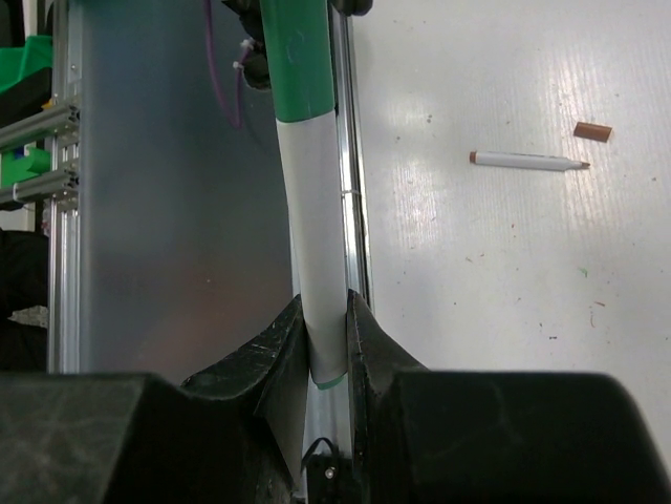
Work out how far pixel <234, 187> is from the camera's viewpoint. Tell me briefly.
The range from the camera to pixel <234, 187> is 56.9cm.

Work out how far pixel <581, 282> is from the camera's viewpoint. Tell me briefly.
The range from the camera to pixel <581, 282> is 38.9cm.

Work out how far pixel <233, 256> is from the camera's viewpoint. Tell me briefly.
The range from the camera to pixel <233, 256> is 55.8cm.

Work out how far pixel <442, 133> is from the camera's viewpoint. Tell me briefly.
The range from the camera to pixel <442, 133> is 45.7cm.

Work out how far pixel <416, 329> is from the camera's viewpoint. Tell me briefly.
The range from the camera to pixel <416, 329> is 44.8cm.

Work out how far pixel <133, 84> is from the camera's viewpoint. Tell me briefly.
The range from the camera to pixel <133, 84> is 67.6cm.

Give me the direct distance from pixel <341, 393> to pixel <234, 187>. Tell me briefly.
Measured point to point, pixel <341, 393> and pixel <234, 187> are 30.6cm apart.

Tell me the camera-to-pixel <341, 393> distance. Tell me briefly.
Pixel <341, 393> lies at roughly 47.6cm from the camera.

